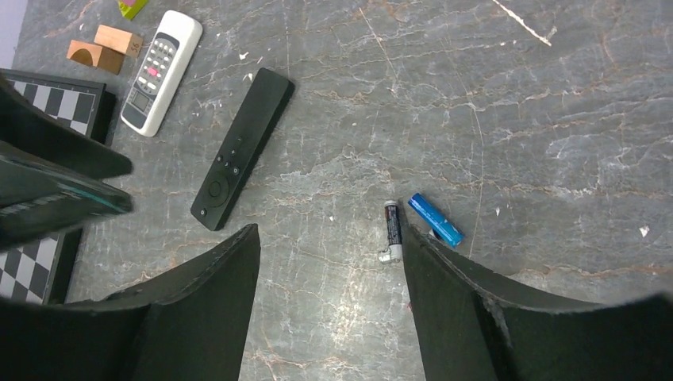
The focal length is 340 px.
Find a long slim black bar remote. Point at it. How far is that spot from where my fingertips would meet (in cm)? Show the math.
Where the fingertips would meet: at (331, 230), depth: about 15.0 cm
Long slim black bar remote: at (270, 93), depth: about 29.5 cm
Ahead = object depth - fingertip depth = 29.5 - 15.0 = 14.5 cm
Right of the fingertips: about -5.4 cm
Down from the fingertips: about -10.1 cm
Total distance = sqrt(ahead^2 + right^2 + down^2) = sqrt(14.5^2 + (-5.4)^2 + (-10.1)^2) = 18.5 cm
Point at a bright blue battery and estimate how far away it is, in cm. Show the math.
Position in the image: (431, 214)
Edge pixels: (412, 197), (459, 243)
Size in pixels = sqrt((459 - 412)^2 + (243 - 197)^2) = 66 px
Actual size: about 4.2 cm
Distance = focal length * actual size / size in pixels = 340 * 4.2 / 66 = 21.6 cm
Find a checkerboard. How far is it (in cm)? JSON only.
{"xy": [75, 101], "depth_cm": 41.7}
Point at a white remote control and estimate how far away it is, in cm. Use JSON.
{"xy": [181, 29], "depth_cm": 35.1}
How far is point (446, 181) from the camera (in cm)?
23.4
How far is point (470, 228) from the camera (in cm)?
22.3
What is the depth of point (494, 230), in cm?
21.7
